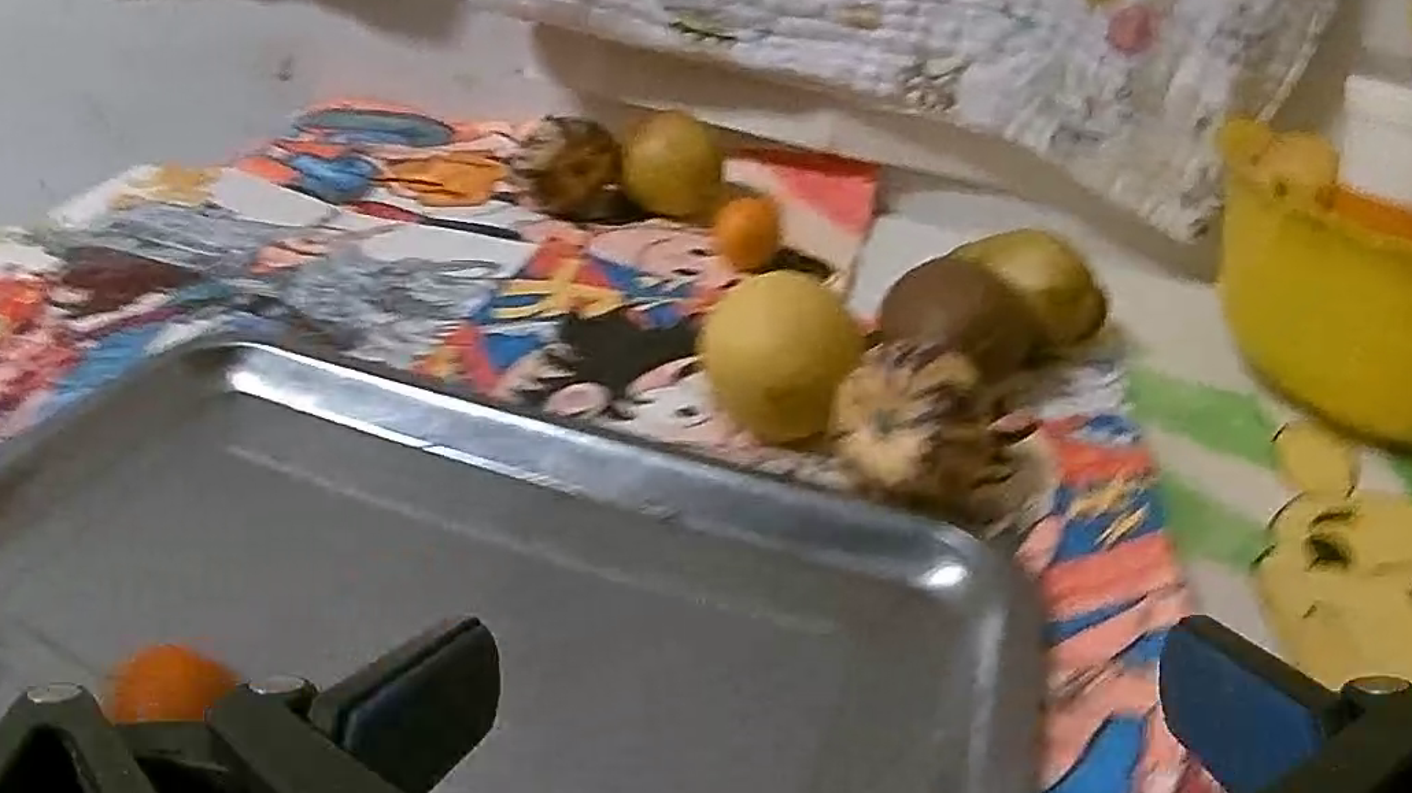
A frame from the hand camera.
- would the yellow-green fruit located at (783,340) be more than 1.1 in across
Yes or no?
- yes
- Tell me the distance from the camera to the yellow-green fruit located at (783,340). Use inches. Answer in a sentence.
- From where the picture was taken, the yellow-green fruit located at (783,340) is about 13.0 in away.
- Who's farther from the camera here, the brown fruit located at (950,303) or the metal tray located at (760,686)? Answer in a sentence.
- Of the brown fruit located at (950,303) and the metal tray located at (760,686), the more remote from the camera is the brown fruit.
